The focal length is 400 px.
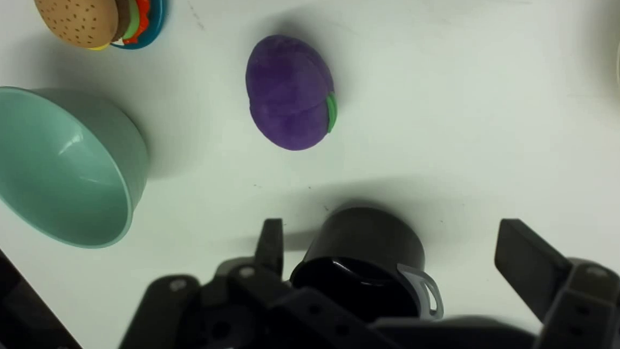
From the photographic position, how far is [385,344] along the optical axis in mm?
78

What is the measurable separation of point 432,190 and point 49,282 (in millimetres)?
617

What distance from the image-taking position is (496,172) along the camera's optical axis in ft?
1.10

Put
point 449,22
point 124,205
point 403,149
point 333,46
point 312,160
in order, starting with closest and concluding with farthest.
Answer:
point 449,22, point 333,46, point 403,149, point 312,160, point 124,205

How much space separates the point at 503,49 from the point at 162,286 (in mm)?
280

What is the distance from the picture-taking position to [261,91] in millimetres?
278

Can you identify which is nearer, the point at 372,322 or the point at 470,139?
the point at 470,139

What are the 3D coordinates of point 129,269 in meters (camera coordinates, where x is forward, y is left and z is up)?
(0.555, 0.254, -0.134)

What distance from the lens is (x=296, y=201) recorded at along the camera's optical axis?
0.41m

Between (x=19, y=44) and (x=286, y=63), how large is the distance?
1.007 feet

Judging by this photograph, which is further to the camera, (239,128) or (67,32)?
(239,128)

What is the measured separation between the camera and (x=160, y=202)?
0.47m

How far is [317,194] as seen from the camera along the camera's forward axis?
39.7 centimetres

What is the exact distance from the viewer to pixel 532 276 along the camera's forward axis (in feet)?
0.44

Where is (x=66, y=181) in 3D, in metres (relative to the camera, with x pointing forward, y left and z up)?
(0.429, 0.264, -0.008)

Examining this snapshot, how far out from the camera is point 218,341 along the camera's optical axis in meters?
0.11

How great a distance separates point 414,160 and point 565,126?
0.377 ft

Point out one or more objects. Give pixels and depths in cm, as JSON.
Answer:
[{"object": "black pot", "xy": [370, 242], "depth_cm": 32.9}]
